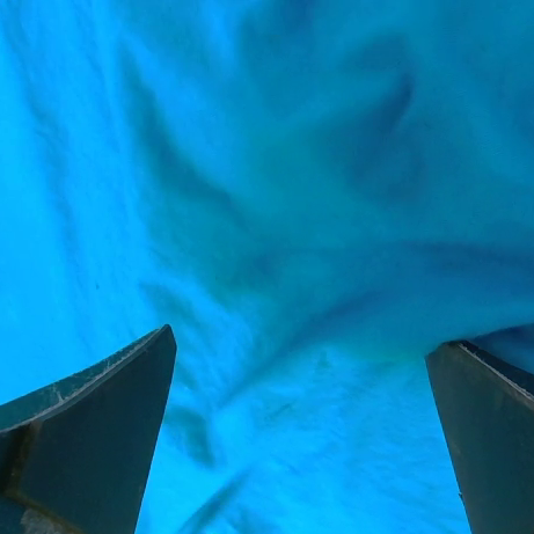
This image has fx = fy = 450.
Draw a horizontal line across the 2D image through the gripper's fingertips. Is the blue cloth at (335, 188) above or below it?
above
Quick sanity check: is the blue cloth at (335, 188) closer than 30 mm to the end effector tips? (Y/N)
N
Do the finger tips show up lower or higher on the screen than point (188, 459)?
higher
